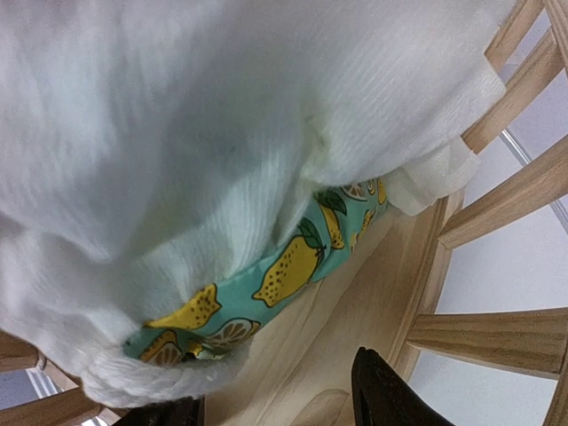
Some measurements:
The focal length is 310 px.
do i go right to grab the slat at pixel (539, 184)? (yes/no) Yes.
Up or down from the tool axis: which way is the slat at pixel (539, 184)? up
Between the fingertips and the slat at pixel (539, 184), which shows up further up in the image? The slat at pixel (539, 184).
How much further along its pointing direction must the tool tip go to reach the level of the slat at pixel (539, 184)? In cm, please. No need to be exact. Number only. 5
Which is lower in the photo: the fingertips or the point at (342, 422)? The point at (342, 422).
